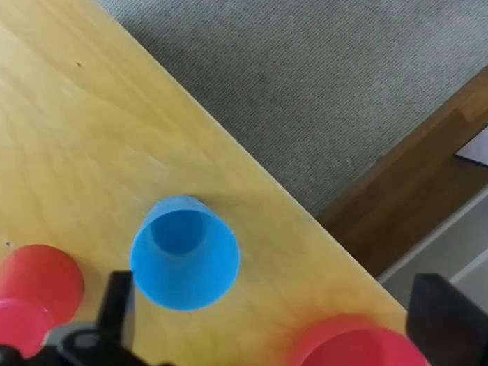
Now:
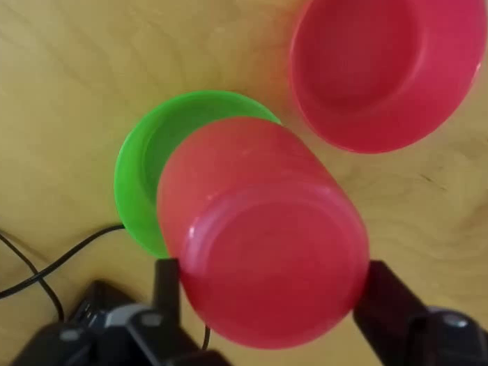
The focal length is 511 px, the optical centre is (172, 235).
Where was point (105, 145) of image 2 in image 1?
out of view
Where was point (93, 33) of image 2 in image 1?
[160, 318]
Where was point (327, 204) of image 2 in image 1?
moved
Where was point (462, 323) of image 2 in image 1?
on the gripper
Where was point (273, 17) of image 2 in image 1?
[286, 330]
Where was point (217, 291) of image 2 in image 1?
moved
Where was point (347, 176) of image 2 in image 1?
out of view
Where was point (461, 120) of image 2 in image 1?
out of view
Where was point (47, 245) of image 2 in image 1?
out of view
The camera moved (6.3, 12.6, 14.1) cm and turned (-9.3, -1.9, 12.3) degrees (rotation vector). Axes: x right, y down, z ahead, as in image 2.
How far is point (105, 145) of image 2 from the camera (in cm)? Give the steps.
In image 1: out of view, so can't triangulate
Depth ≈ 35.4 cm
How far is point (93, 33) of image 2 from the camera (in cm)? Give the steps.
In image 1: (160, 318)
Lens distortion: small
With the camera's turn undone = (160, 318) rotated by (9.3, 1.9, -12.3) degrees = (186, 234)
Disparity in y = 234 - 33 = 201 px
Pixels from centre = 234 - 235 = -1 px
Depth = (focal length × move down - pixels from centre × move ahead) / disparity = (511 × 12.6 - (-1) × 14.1) / 201 = (6438.6 - (-14.1)) / 201 = 6452.7 / 201 = 32.1 cm
